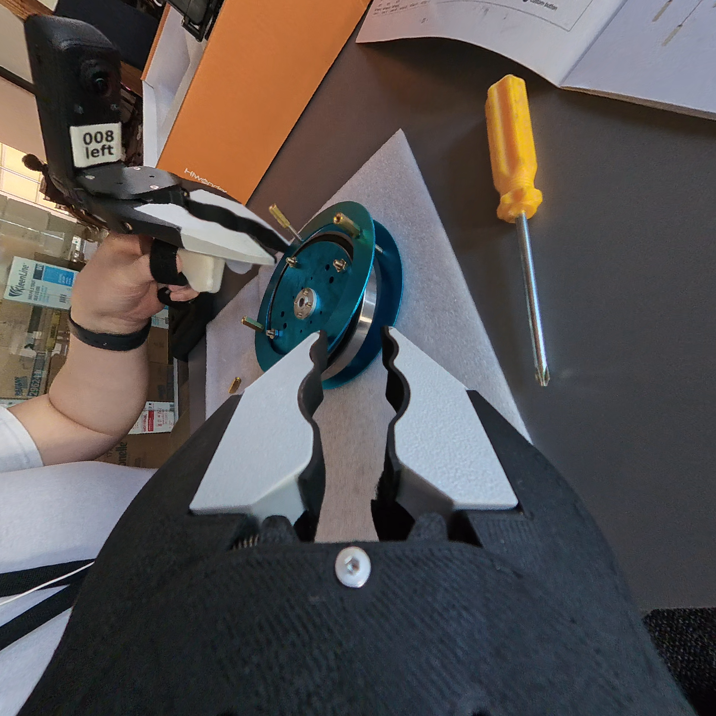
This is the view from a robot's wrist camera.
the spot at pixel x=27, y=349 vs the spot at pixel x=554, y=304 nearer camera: the spot at pixel x=554, y=304
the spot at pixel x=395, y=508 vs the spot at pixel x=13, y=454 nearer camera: the spot at pixel x=395, y=508
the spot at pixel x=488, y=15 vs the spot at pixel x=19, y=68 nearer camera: the spot at pixel x=488, y=15
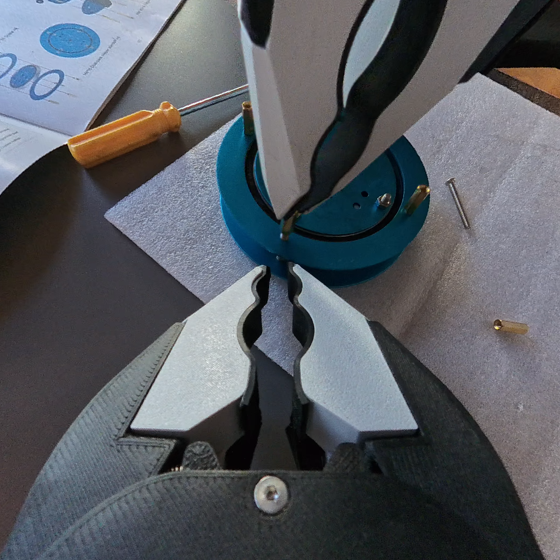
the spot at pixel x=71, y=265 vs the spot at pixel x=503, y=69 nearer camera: the spot at pixel x=71, y=265
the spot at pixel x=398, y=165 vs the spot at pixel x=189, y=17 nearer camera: the spot at pixel x=398, y=165
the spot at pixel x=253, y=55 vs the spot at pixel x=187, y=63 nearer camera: the spot at pixel x=253, y=55
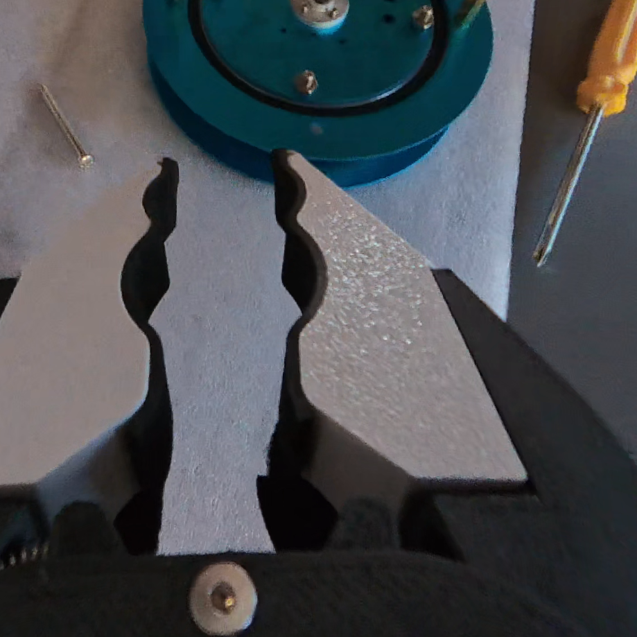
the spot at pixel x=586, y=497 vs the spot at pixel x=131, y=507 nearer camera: the spot at pixel x=586, y=497
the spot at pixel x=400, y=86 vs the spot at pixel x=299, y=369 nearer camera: the spot at pixel x=299, y=369
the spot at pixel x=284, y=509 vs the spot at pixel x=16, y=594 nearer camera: the spot at pixel x=16, y=594
